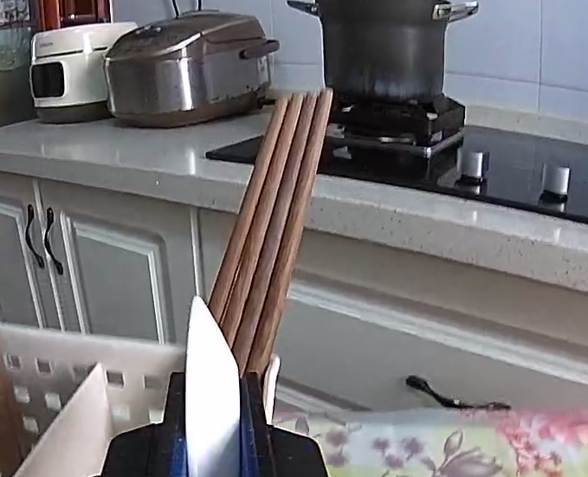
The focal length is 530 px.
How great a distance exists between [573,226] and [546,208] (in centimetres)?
3.8

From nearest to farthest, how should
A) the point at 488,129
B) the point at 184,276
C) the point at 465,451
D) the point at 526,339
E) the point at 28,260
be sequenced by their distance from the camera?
the point at 465,451, the point at 526,339, the point at 184,276, the point at 488,129, the point at 28,260

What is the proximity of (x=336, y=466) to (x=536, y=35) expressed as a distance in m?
0.889

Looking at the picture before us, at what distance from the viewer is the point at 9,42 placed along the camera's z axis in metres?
1.304

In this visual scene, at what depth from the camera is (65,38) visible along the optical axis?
1.036 m

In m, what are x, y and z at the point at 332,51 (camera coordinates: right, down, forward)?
(0.062, -0.275, 0.757)

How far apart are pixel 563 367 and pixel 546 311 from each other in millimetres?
69

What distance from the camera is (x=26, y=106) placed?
4.622 feet

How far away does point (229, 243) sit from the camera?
18.8cm

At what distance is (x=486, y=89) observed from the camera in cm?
98.2

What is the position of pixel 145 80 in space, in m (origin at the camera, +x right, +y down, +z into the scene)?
(-0.263, -0.292, 0.919)

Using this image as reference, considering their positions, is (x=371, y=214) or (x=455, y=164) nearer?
(x=371, y=214)

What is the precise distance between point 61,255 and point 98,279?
10.2cm

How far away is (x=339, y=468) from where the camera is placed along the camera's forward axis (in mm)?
323

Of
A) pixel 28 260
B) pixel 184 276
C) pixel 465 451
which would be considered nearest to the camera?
pixel 465 451

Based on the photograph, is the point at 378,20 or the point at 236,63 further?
the point at 236,63

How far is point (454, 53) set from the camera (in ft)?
3.243

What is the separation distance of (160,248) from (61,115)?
0.552 meters

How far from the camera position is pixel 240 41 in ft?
3.235

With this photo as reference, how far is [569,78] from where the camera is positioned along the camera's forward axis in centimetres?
88.4

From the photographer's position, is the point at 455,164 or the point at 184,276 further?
the point at 184,276

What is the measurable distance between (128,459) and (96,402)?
119 mm

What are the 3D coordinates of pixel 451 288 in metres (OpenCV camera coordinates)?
(0.163, 0.050, 0.532)
